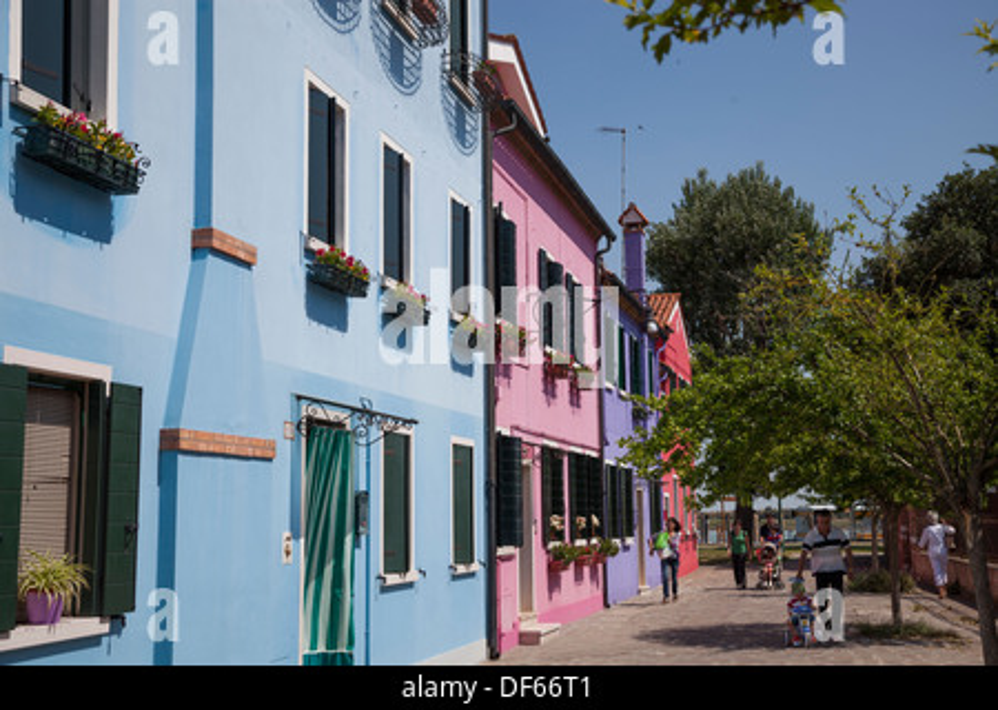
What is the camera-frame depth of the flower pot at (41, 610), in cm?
673.8
